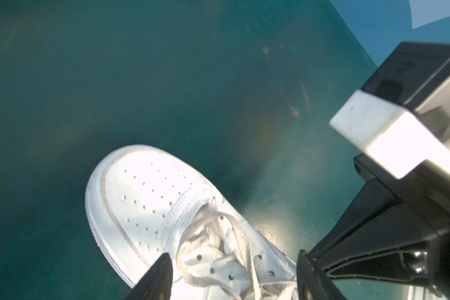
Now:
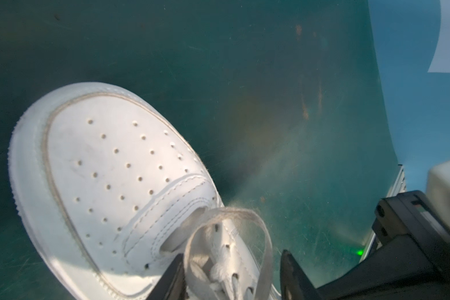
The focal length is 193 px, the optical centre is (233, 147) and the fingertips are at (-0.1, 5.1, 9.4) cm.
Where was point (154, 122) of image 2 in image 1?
[164, 159]
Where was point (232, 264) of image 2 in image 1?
[239, 241]
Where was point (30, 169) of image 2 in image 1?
[98, 209]
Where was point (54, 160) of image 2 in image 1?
[110, 199]
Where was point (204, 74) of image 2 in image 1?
[197, 114]
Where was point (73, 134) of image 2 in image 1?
[117, 180]
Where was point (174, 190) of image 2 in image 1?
[184, 198]
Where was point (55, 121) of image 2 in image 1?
[106, 176]
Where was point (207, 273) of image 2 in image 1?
[222, 250]
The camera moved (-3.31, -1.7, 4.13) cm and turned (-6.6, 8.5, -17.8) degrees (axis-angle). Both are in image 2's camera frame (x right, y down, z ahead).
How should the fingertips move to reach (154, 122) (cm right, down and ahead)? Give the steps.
Same point in image 1: (164, 159)
Lens distortion: small
Without the rotation = (164, 159) rotated by (6.6, -8.5, 17.8) degrees = (133, 109)
Disparity in x = 133 − 154 = -21 px
Pixels from centre = 133 − 233 = -100 px
Depth = (focal length × move right − pixels from centre × move ahead) ÷ disparity = (193 × (-3.31) − (-100) × 4.13) ÷ (-21) = (-638.83 − (-413)) ÷ (-21) = -225.83 ÷ (-21) = 10.8 cm
Right of the camera = (x − centre x) × depth ÷ focal length = (154 − 233) × 10.8 ÷ 193 = -4.4 cm
Down from the camera = (y − centre y) × depth ÷ focal length = (122 − 147) × 10.8 ÷ 193 = -1.4 cm
Offset = (right, down, depth) − fingertips = (-4.4, -1.4, 10.8) − (-0.1, 5.1, 9.4) = (-4.3, -6.5, 1.4) cm
Would the fingertips close on that exact spot? no
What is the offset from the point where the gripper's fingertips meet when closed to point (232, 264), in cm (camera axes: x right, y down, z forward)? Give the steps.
Same point in image 1: (239, 241)
Lens distortion: small
Without the rotation = (239, 241) rotated by (6.6, -8.5, 17.8) degrees = (186, 210)
Disparity in y = 210 − 264 = -54 px
Pixels from centre = 210 − 147 = 63 px
Depth = (focal length × move down − pixels from centre × move ahead) ÷ disparity = (193 × (-1.7) − 63 × 4.13) ÷ (-54) = (-328.1 − 260.19) ÷ (-54) = -588.29 ÷ (-54) = 10.9 cm
Right of the camera ≈ 0.0 cm
Down from the camera ≈ 6.1 cm
Offset = (right, down, depth) − fingertips = (0.0, 6.1, 10.9) − (-0.1, 5.1, 9.4) = (0.1, 1.0, 1.5) cm
Would the fingertips close on that exact spot? maybe
